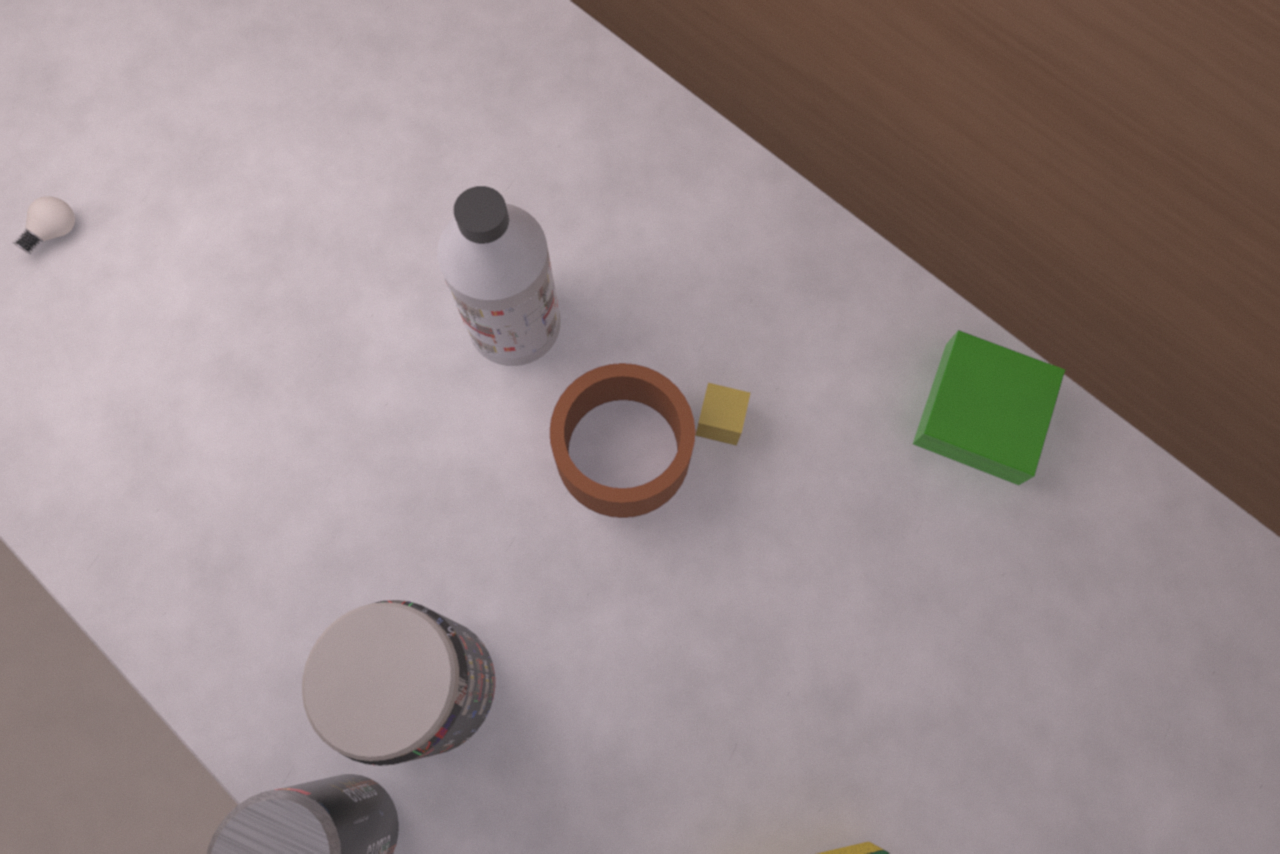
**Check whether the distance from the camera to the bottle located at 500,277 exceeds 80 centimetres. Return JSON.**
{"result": false}

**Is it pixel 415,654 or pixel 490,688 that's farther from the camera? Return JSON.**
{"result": "pixel 490,688"}

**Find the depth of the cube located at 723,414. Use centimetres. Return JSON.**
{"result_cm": 59.6}

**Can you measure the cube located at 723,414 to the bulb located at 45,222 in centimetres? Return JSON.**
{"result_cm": 51.0}

